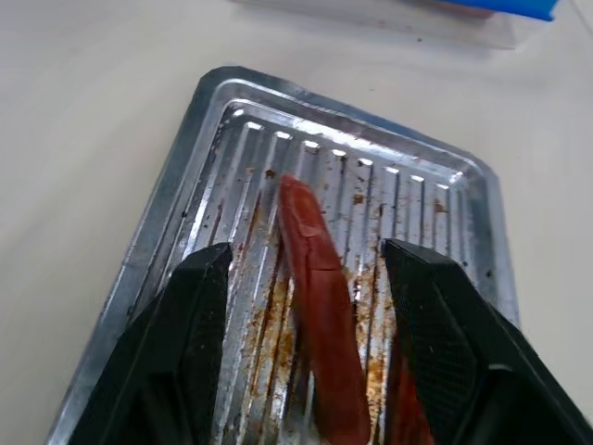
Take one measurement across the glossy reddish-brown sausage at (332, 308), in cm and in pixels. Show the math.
True span ≈ 1.9 cm
Edges: (297, 315), (352, 305)
Span in the image = √((352 - 297)² + (315 - 305)²) = 56 px
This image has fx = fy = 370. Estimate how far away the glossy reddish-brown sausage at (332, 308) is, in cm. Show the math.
Depth = focal length × true span / span in the image = 370 × 1.9 / 56 = 12.6 cm
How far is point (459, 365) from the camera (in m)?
0.063
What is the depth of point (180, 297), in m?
0.071
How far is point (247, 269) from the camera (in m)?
0.128
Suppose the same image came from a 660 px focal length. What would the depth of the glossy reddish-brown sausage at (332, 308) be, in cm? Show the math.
Depth = focal length × true span / span in the image = 660 × 1.9 / 56 = 22.4 cm
